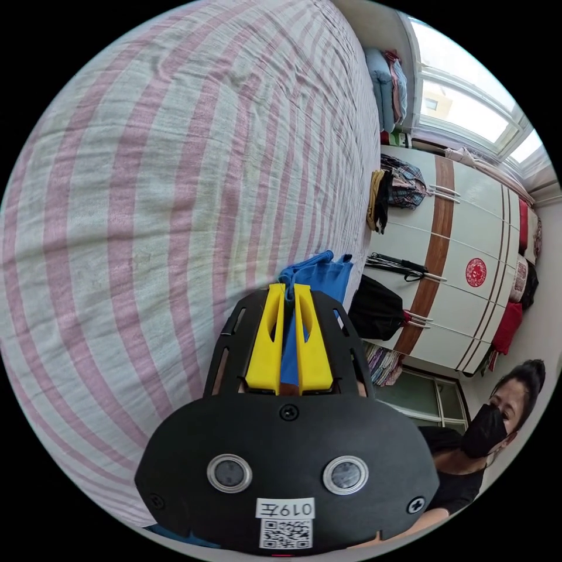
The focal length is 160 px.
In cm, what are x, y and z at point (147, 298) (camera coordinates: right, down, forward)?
(-8.4, 0.8, 8.1)

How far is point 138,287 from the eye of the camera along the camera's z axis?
0.074 m

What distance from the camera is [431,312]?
1490 mm

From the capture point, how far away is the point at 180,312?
4.15 inches

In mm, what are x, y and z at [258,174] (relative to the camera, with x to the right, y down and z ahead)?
(-23, -101, 130)

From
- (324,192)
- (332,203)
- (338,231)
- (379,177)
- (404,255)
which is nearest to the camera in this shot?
(324,192)

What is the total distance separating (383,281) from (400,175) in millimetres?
1219

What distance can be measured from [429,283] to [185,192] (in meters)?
2.223

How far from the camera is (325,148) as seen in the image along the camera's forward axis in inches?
8.40

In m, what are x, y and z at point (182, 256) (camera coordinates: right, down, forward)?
(-0.068, -0.019, 0.097)

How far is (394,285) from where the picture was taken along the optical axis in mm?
1693

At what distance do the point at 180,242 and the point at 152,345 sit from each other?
0.074 m

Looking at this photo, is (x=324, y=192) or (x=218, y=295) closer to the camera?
(x=218, y=295)

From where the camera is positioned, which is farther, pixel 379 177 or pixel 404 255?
pixel 404 255

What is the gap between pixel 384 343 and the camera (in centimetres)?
185.1

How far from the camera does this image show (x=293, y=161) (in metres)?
0.165

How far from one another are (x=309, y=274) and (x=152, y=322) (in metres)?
0.223

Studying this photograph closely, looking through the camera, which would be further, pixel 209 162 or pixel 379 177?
pixel 379 177

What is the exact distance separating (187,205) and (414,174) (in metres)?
2.188

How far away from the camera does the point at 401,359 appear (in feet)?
6.446

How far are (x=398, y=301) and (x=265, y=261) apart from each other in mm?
1971

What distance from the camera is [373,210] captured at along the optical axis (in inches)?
32.19

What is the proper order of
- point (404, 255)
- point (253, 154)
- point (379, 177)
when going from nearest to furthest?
point (253, 154) → point (379, 177) → point (404, 255)
